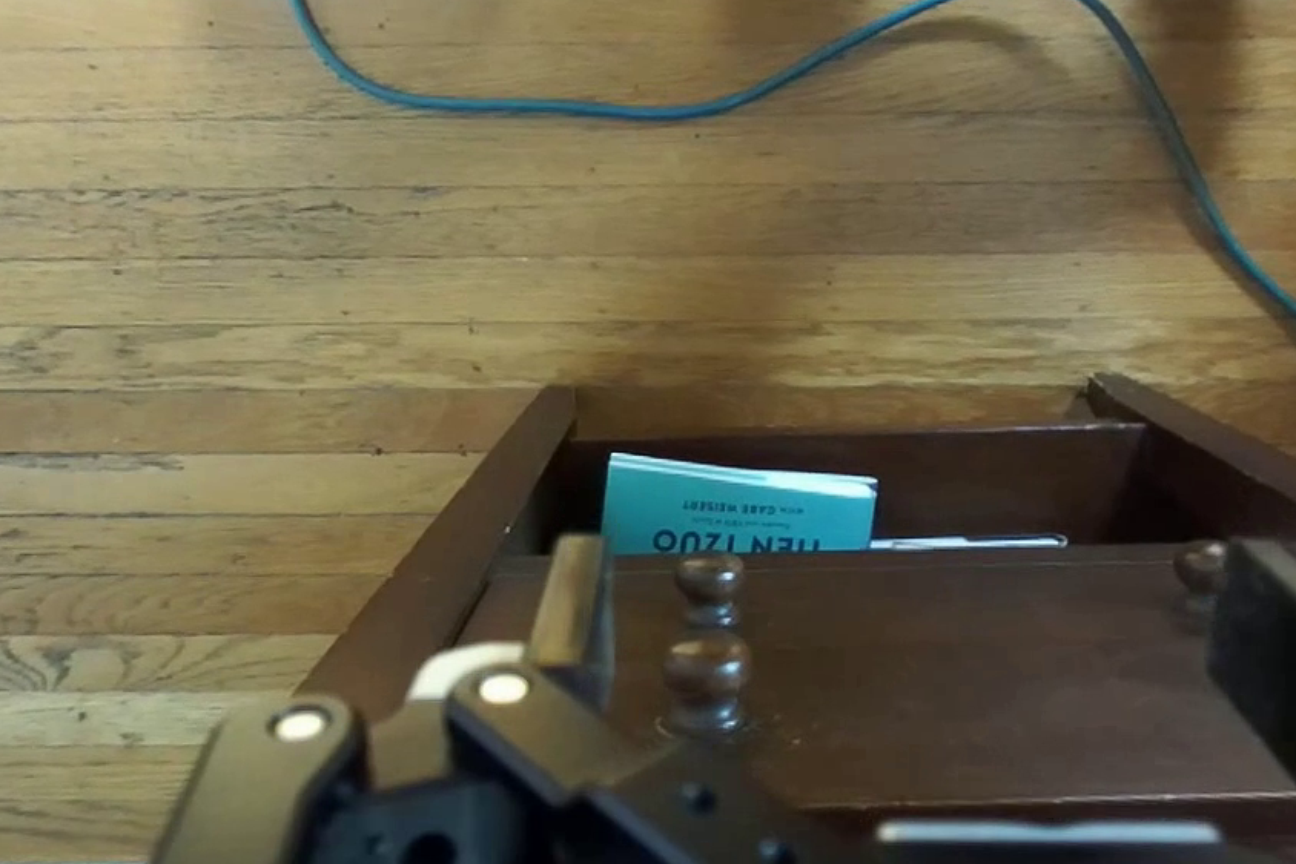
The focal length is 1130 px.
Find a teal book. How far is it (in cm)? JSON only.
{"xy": [684, 508], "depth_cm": 68.1}
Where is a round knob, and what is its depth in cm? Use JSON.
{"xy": [705, 672], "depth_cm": 31.9}
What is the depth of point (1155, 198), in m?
0.86
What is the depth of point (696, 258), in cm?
88.3
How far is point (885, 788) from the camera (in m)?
0.29
